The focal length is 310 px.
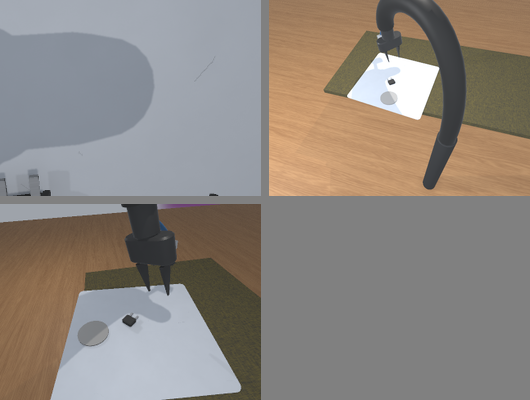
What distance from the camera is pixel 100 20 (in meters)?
0.187

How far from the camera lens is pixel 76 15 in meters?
0.181

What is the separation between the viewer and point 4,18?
171 mm

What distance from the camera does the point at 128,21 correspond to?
19.2cm

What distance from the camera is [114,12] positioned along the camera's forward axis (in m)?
0.187
